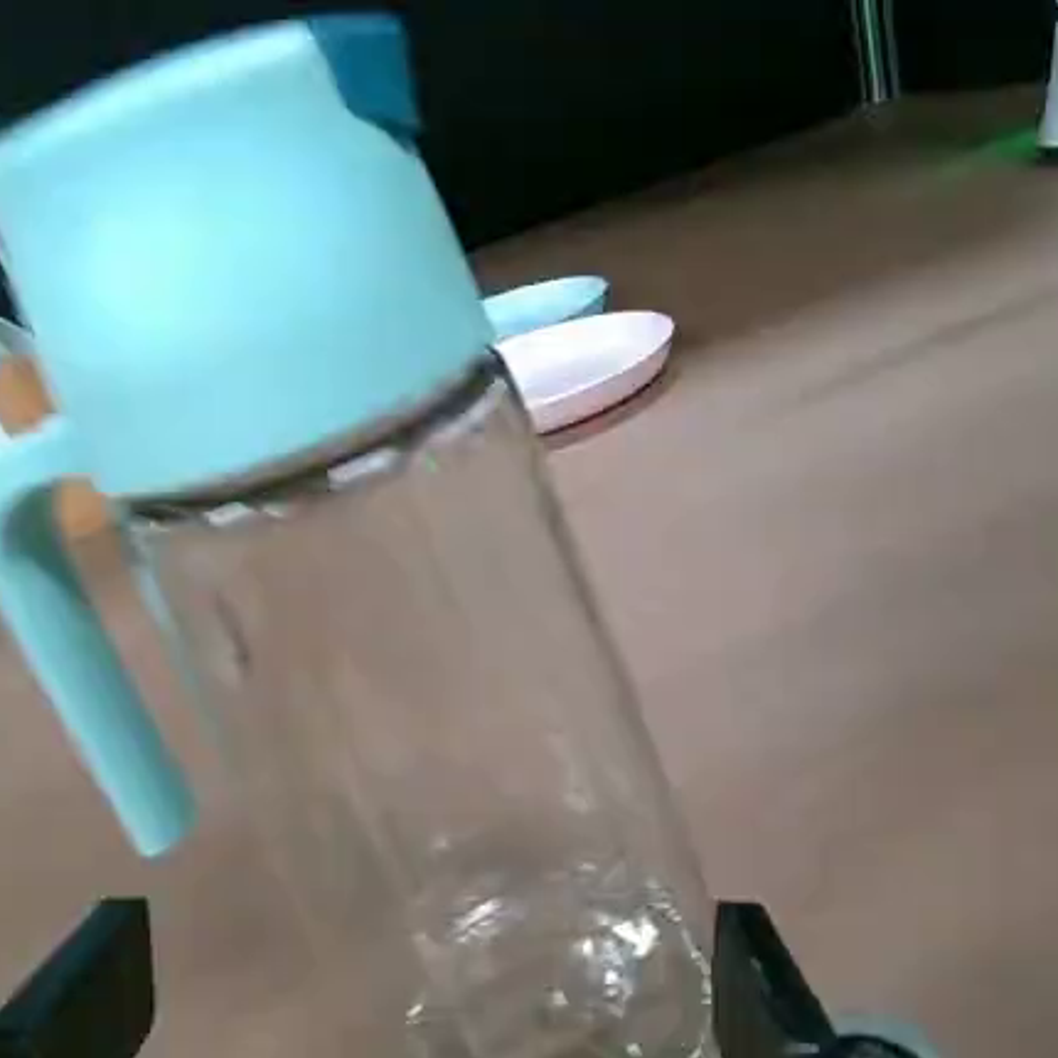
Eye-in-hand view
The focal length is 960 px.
0.025 m: is the lid at pixel (230, 247) wider than that? yes
From where this photo was taken, how far away is the jar at pixel (434, 813) in m? Reply in plain English. Close to 0.151 m.
What's the distance from my viewpoint to the lid at pixel (230, 247) in m? Reply in plain English. That's 0.119 m.
